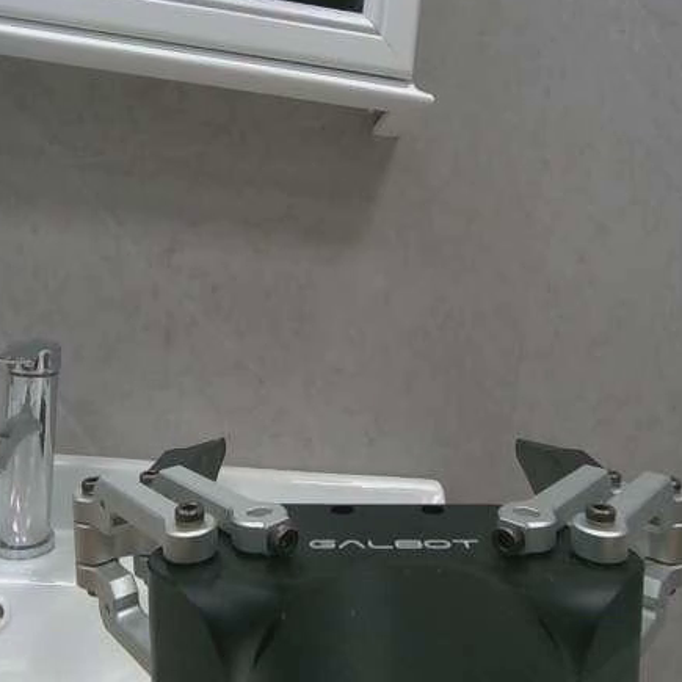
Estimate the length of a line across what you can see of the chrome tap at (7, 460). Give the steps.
True size ≈ 19.1 cm
Edge pixels: (3, 557), (12, 345)
Size in the image = √((12 - 3)² + (557 - 345)²) = 212 px
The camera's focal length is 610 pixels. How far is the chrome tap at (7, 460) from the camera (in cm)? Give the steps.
Depth = focal length · true size / size in the image = 610 · 19.1 / 212 = 55.0 cm
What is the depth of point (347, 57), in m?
0.53
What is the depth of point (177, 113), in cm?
61.8
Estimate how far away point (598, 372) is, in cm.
69.9
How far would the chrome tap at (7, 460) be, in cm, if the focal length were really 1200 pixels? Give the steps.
Depth = focal length · true size / size in the image = 1200 · 19.1 / 212 = 108.1 cm
